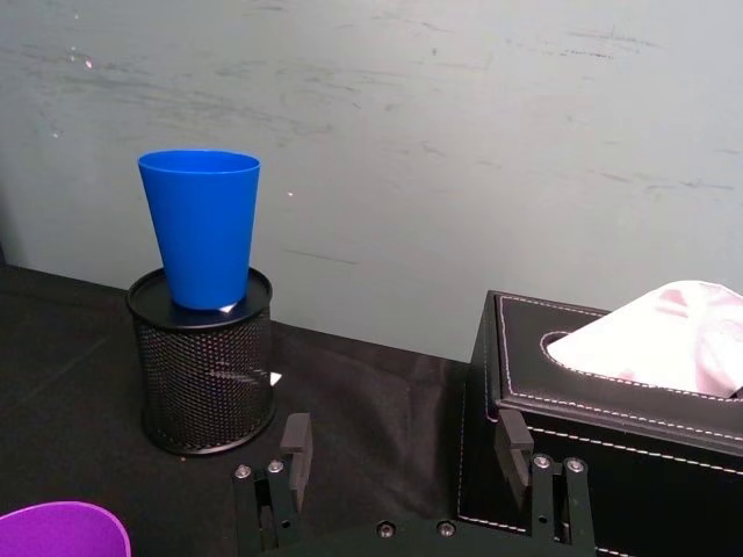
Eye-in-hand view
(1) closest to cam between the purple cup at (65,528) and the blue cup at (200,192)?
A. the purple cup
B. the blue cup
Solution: A. the purple cup
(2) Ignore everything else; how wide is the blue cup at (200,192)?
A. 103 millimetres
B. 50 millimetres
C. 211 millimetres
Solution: B. 50 millimetres
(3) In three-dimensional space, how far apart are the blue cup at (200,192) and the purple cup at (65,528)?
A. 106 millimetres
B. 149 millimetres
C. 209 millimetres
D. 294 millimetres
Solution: B. 149 millimetres
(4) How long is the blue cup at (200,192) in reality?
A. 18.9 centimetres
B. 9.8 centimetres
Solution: B. 9.8 centimetres
